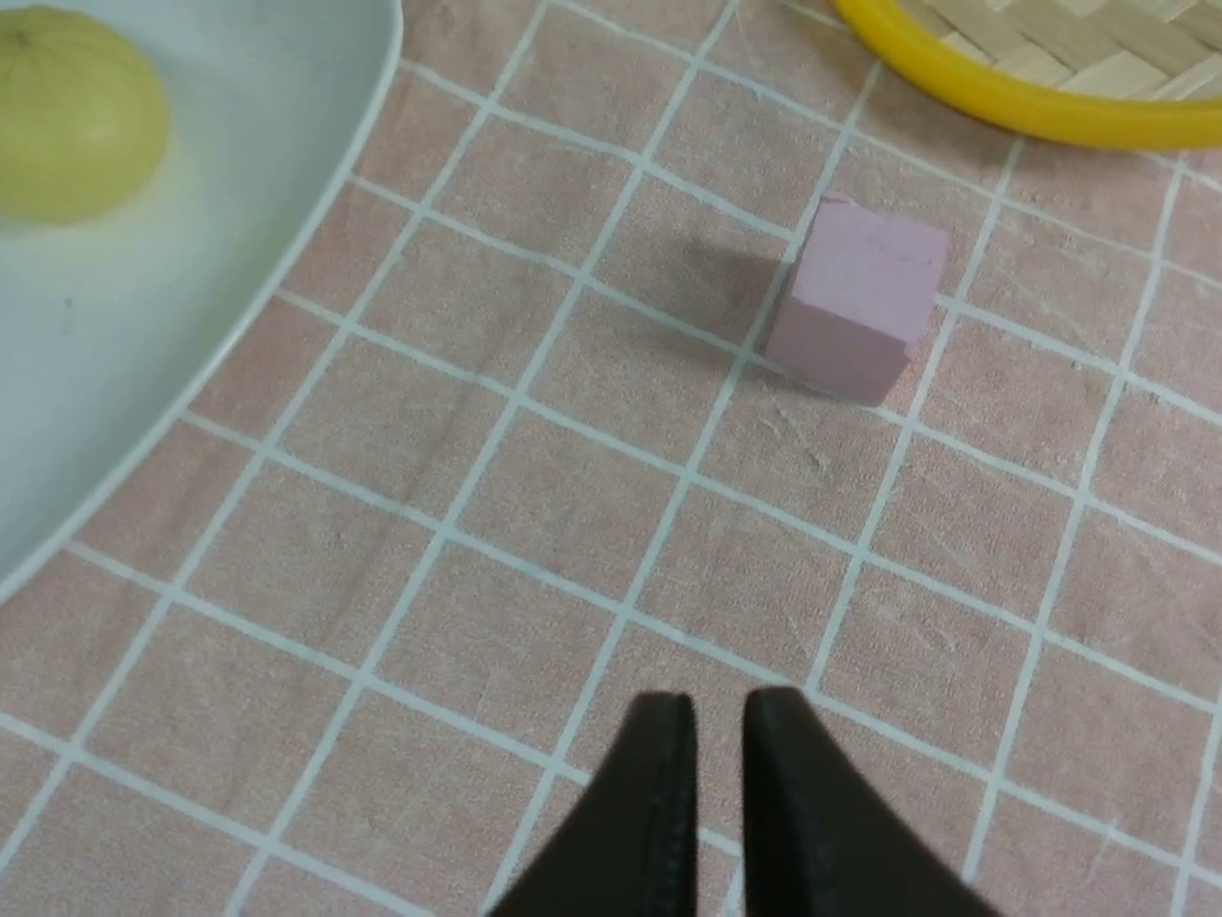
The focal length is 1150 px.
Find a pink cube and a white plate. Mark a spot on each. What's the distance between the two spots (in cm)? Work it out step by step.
Pink cube: at (859, 297), depth ≈ 28.0 cm
White plate: at (27, 341), depth ≈ 28.4 cm
Offset in the image plane ≈ 20.3 cm
Depth offset = 28.4 - 28.0 = 0.4 cm
Total distance = √(offset in the image plane² + depth offset²) = √(20.3² + 0.4²) = 20.3 cm
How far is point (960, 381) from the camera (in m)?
0.316
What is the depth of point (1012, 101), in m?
0.331
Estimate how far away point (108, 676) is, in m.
0.261
